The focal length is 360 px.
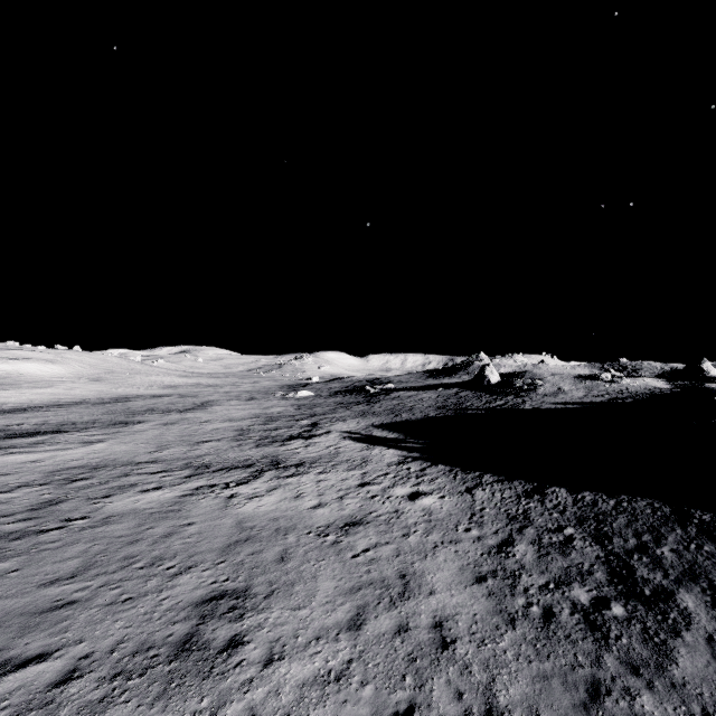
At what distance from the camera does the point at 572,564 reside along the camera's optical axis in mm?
12039

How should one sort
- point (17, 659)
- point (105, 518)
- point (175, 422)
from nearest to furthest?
point (17, 659) → point (105, 518) → point (175, 422)

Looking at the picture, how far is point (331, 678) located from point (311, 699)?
2.03ft

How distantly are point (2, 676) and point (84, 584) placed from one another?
3.14 m

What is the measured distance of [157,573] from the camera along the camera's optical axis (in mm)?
11180

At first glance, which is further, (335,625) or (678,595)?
(678,595)

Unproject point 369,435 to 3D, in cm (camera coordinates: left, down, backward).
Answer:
(-108, 715, -3291)

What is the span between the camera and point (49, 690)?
23.4 feet

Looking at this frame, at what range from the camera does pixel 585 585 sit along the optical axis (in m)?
10.9

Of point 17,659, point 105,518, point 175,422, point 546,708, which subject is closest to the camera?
point 546,708

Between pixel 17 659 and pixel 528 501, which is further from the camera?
pixel 528 501

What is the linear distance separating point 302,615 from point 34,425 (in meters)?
37.8

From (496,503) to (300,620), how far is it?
1118cm

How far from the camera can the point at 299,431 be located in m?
35.2

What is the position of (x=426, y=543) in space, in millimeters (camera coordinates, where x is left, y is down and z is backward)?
(-2599, 6994, -13523)

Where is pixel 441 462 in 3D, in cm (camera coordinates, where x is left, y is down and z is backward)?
(-555, 697, -2386)

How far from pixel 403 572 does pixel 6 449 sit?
2945 centimetres

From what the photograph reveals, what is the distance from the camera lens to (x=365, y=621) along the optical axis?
937cm

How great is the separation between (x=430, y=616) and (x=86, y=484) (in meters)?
18.5

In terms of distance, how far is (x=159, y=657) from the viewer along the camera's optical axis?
8.04 meters

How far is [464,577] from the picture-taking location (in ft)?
37.3

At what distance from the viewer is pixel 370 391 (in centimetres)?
6881

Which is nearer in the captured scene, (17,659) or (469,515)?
(17,659)
